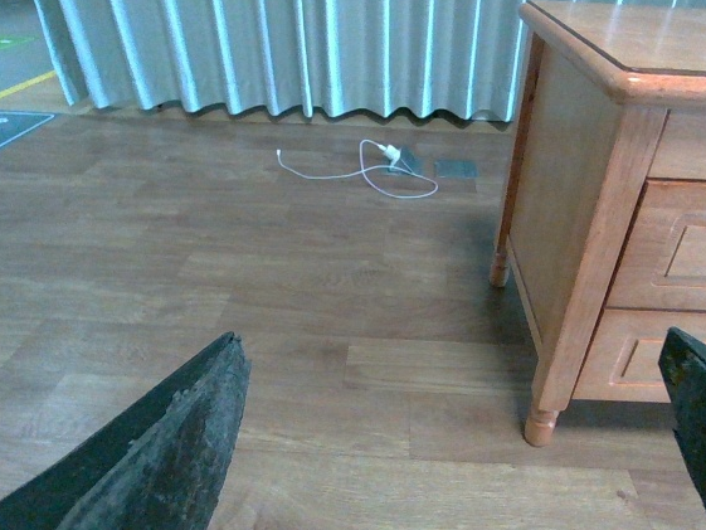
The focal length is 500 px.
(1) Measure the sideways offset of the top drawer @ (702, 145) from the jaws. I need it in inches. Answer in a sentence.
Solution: My estimate is 9.8 inches right.
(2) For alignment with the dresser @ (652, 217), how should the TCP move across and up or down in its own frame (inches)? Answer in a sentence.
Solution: Shift 8.9 inches right and 5.4 inches down.
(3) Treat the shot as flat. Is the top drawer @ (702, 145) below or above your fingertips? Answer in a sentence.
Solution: In the shot, the top drawer @ (702, 145) is above the fingertips.
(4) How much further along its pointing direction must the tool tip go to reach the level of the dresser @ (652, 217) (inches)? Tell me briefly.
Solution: About 13.4 inches, forward only.
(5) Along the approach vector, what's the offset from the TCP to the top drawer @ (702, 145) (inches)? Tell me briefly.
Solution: 13.1 inches in the pointing direction.
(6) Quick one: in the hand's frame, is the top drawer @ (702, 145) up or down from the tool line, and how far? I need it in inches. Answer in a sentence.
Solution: Go 2.6 inches down.
